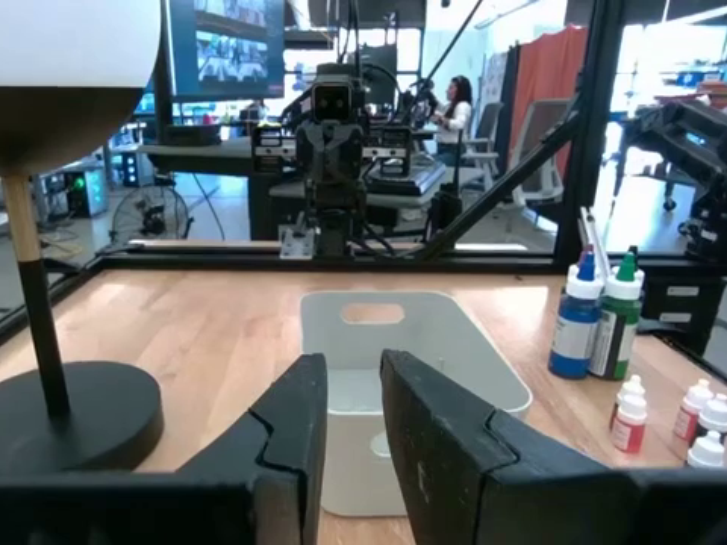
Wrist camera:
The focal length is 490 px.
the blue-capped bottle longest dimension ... 0.12 meters.
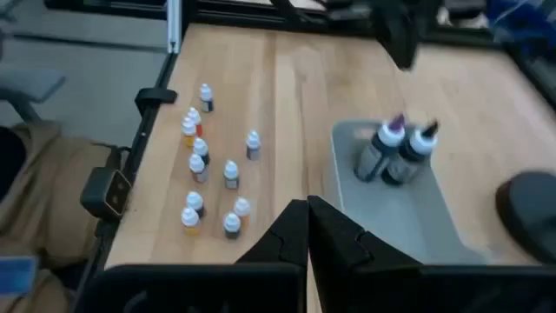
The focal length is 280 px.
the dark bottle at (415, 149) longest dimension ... 0.10 meters.
